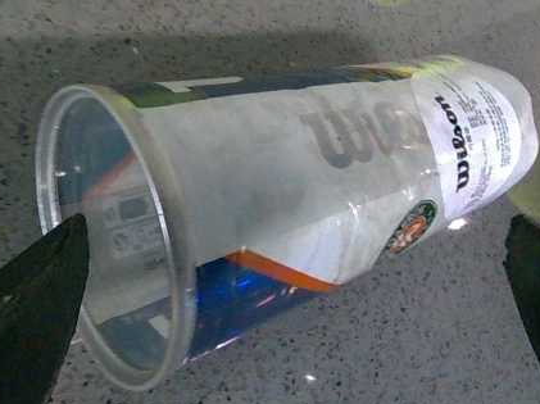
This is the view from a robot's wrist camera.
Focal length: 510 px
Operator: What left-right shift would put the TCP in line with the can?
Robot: Left by 1.1 cm.
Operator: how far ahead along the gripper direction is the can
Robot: 1.7 cm.
